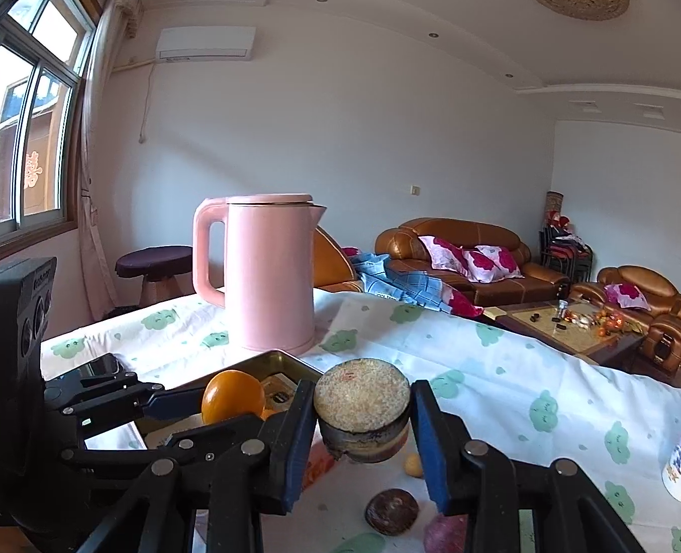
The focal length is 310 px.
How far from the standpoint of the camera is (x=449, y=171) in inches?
119.15

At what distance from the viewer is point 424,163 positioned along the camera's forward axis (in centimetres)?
289.6

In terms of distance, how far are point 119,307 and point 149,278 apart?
1.783ft

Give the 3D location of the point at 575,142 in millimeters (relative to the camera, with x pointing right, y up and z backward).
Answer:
(3354, 2094, -3233)

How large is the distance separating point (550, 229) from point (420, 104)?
92.31 inches

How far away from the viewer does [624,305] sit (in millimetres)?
2083

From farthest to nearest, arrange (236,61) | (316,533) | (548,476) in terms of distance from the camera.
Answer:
(236,61)
(316,533)
(548,476)

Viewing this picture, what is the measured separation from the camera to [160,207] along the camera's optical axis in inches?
82.55

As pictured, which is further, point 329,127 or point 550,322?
point 329,127

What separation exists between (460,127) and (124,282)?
355.4 cm

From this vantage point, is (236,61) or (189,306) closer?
(189,306)

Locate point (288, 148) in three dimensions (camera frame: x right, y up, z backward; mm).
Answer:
(-443, 1067, -2397)

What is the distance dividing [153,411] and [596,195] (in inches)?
187.26

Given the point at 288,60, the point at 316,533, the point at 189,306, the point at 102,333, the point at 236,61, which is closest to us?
the point at 316,533

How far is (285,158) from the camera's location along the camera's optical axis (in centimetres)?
240.7

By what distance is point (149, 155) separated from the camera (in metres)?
1.950

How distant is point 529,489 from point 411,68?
11.167 ft

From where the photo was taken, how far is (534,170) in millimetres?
3525

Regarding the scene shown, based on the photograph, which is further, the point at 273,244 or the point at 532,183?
the point at 532,183

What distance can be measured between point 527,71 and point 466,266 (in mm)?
2604

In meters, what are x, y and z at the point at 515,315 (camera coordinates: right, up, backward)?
(0.988, -0.204, -1.538)

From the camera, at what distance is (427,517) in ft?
0.607

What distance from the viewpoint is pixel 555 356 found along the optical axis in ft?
1.125
